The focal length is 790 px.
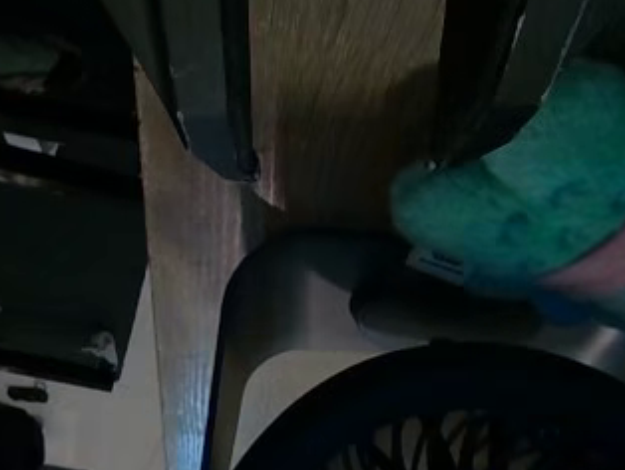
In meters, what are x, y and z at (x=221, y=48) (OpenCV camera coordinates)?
(-0.009, -0.018, 0.077)

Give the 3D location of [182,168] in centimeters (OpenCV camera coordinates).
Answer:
(-4.1, -2.1, 24.3)

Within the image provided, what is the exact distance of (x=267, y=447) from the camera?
0.560ft

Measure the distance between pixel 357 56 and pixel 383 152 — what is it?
0.117 feet

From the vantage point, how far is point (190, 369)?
0.369m

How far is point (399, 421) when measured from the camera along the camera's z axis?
0.572ft

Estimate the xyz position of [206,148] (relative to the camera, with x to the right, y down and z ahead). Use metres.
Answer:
(-0.012, -0.010, 0.091)

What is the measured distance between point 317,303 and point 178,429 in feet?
0.759

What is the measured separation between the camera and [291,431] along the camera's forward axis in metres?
0.172

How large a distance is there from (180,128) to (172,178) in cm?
16.2

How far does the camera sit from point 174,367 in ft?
1.210

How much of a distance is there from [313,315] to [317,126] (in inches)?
2.28

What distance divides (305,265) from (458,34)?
5.64 inches

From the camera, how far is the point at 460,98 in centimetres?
9.7

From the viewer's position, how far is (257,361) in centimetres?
24.0

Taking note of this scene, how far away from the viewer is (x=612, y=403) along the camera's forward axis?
0.183 meters

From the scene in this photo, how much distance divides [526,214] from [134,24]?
0.418ft

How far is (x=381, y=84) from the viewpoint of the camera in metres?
0.207
